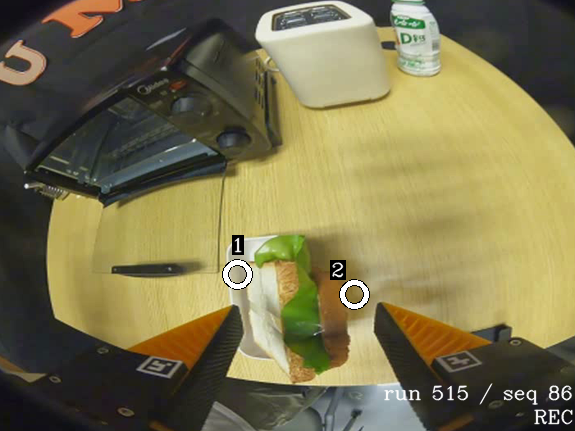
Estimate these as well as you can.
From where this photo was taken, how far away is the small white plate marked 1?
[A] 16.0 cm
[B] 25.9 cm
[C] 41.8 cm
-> B
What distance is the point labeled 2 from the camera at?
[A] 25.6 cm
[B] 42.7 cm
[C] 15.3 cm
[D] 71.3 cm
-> A
